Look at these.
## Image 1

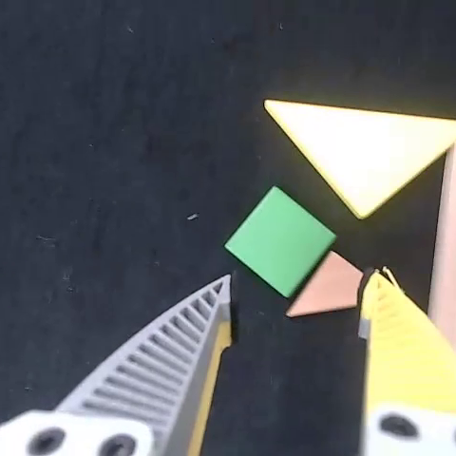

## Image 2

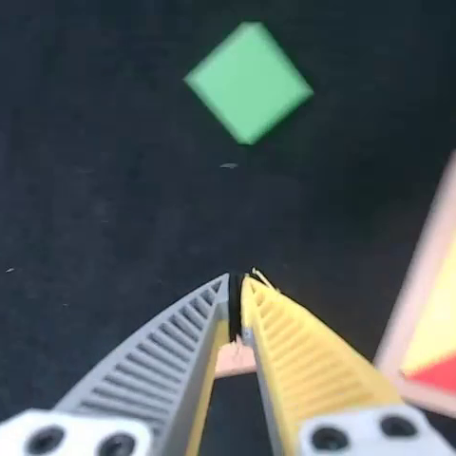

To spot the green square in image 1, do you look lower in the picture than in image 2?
yes

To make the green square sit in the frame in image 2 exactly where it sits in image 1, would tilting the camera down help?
no

